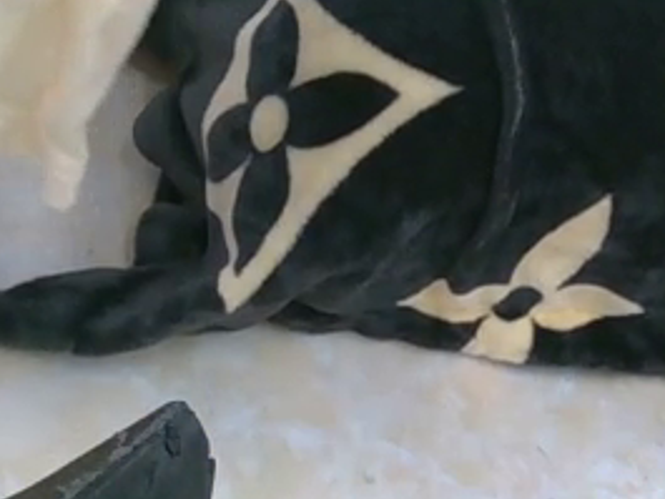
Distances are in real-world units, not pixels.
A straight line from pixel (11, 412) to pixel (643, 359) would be 34.1 cm long.
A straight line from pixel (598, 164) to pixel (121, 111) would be 27.5 cm long.
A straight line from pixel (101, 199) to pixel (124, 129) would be 5.3 cm long.
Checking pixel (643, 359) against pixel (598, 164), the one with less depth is pixel (598, 164).
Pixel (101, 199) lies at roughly 58.6 cm from the camera.
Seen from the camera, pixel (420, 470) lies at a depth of 54.8 cm.
